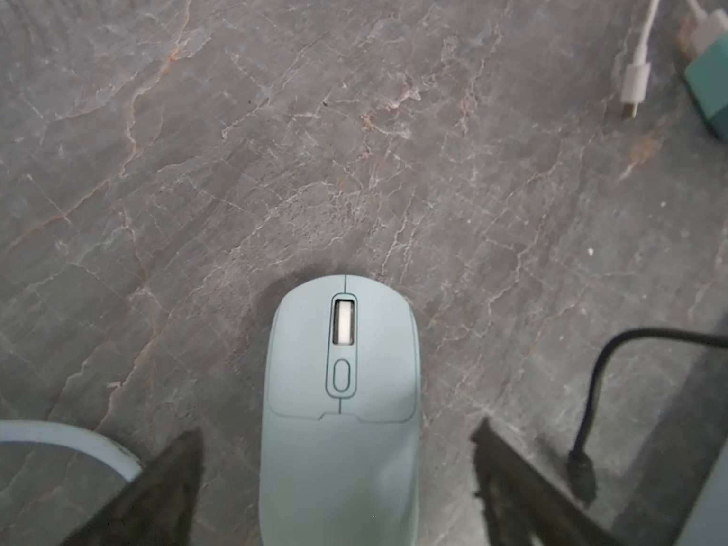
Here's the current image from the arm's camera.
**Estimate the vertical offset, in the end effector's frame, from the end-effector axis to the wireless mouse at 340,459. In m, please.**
Down: 0.012 metres.

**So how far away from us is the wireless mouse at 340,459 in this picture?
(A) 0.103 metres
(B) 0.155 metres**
(A) 0.103 metres

